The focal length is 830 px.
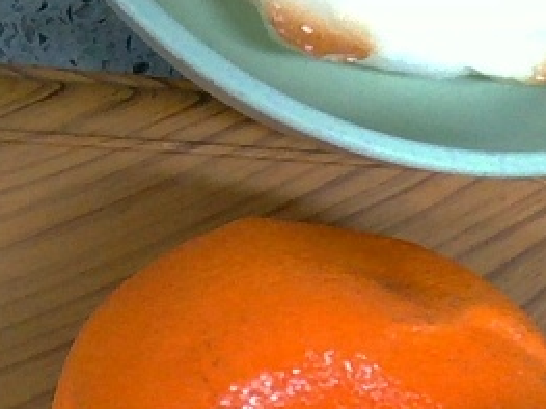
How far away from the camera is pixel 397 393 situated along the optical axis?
0.271 feet

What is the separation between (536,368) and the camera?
9.2 cm

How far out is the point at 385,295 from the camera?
90mm

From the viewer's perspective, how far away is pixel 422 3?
136 millimetres

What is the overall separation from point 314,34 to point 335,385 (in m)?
0.06

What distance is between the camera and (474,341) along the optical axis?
8.8 cm

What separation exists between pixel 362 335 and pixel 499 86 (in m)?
0.07

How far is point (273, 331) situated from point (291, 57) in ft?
0.18

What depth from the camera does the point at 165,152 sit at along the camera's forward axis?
13.8 centimetres

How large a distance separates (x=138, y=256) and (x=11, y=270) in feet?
0.07

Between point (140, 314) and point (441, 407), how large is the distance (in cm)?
3.4

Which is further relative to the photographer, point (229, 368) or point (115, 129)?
point (115, 129)

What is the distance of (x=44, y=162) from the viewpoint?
0.13 meters

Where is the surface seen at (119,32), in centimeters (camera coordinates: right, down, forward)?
(-2.8, -3.0, 15.1)

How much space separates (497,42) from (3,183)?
0.08 m

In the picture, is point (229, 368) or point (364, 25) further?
point (364, 25)

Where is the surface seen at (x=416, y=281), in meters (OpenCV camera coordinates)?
(0.017, 0.009, 0.097)

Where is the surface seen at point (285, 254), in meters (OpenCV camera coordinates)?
(0.001, 0.006, 0.095)

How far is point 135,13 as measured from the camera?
0.10 metres

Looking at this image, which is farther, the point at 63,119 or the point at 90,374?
the point at 63,119

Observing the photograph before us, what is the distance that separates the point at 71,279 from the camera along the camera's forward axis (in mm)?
132
